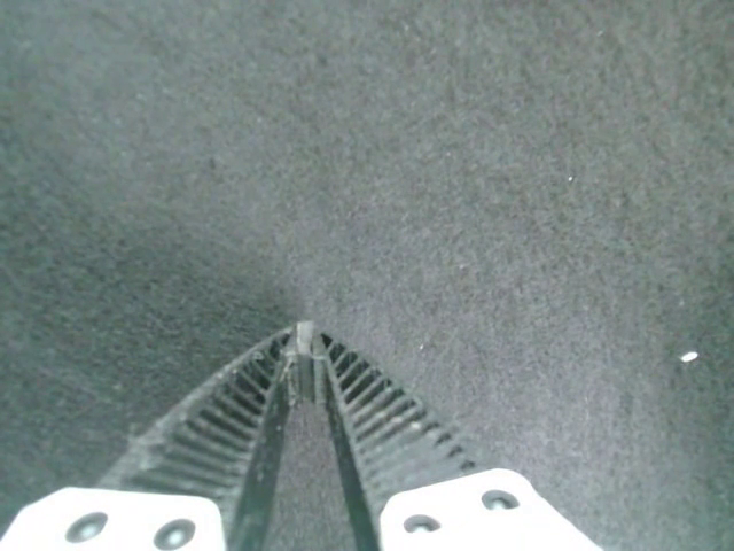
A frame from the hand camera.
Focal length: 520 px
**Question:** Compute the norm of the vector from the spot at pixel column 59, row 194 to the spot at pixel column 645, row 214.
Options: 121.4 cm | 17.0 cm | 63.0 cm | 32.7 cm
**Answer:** 17.0 cm

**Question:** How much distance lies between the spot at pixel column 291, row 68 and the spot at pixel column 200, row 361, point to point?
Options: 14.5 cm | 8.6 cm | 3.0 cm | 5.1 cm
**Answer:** 8.6 cm

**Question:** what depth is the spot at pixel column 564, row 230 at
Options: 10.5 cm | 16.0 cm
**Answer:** 16.0 cm

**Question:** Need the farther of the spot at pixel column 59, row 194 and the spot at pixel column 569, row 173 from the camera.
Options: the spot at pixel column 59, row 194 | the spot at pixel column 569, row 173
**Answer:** the spot at pixel column 569, row 173

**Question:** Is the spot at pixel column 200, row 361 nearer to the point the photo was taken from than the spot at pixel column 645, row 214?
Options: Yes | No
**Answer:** Yes

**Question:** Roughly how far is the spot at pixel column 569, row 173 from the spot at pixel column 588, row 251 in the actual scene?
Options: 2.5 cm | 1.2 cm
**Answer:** 2.5 cm

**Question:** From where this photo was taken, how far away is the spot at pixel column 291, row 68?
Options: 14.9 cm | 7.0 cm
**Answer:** 14.9 cm

